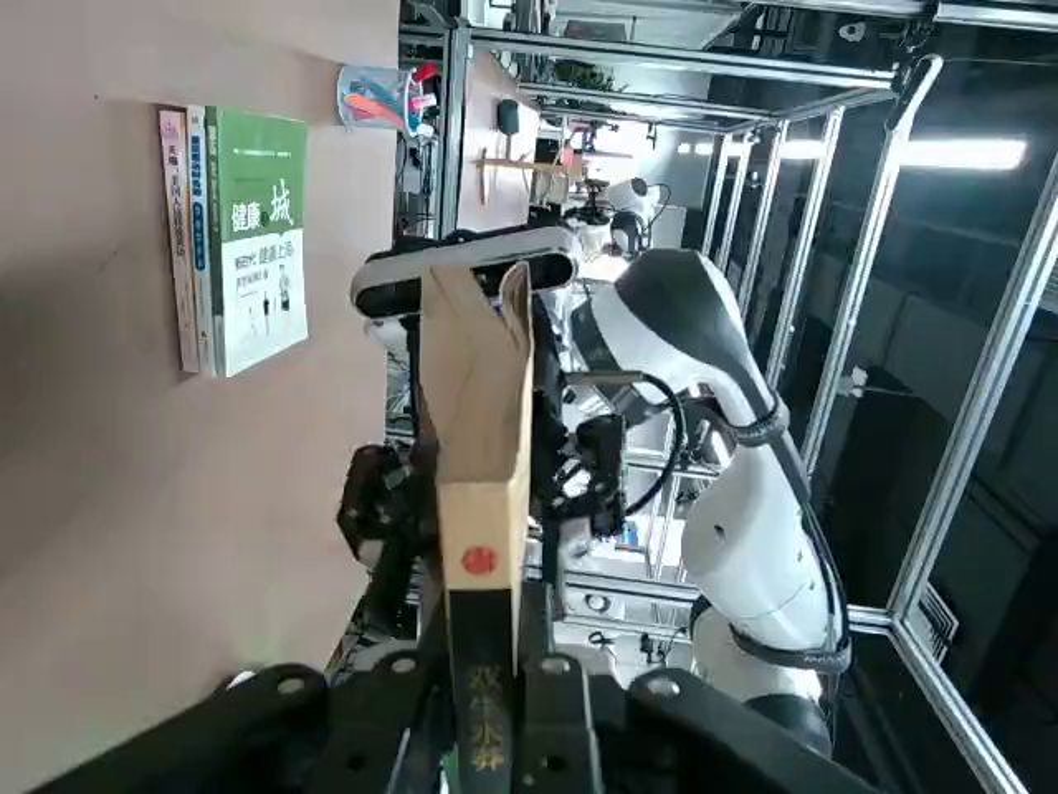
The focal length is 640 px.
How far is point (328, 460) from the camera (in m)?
1.028
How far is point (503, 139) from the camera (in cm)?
249.1
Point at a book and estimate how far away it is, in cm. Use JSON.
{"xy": [255, 174], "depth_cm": 59.8}
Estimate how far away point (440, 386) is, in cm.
10.6
